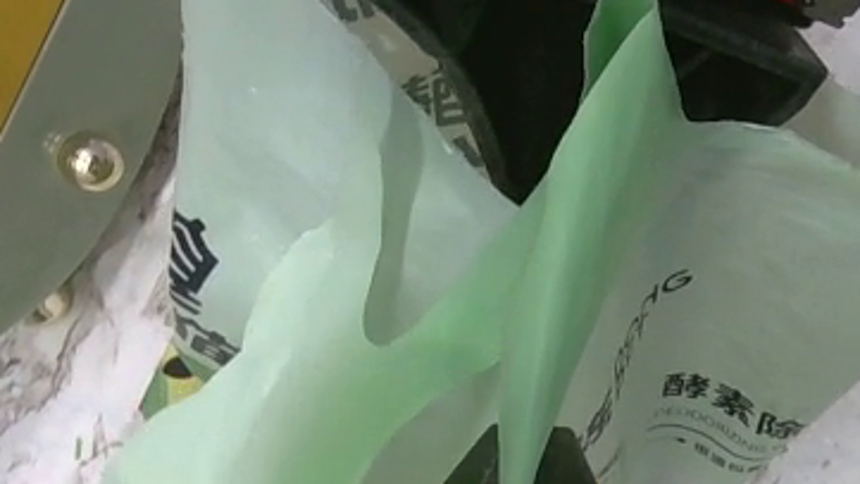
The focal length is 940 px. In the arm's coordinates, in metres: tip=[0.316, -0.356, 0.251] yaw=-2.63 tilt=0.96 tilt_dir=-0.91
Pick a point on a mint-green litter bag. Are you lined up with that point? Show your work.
Mint-green litter bag: pixel (696, 280)
Going straight down, the gripper lands at: (663, 414)
Gap right in the picture ≈ 0.024 m
Gap up in the picture ≈ 0.031 m
Picture right, in the arm's axes = (cos(yaw), sin(yaw)) = (cos(-2.63), sin(-2.63)) = (-0.872, -0.490)
Picture up, in the arm's axes = (-sin(yaw), cos(yaw)) = (0.490, -0.872)
Move = gap right · picture right + gap up · picture up = 0.024 · (-0.872, -0.490) + 0.031 · (0.490, -0.872) = (-0.006, -0.039) m
Target = tip + move = (0.316, -0.356) + (-0.006, -0.039) = (0.310, -0.395) m
Length of the move = √((-0.006)² + (-0.039)²) = 0.039 m
Lined up (within 0.02 m)? 0.039 ≥ 0.02, so no
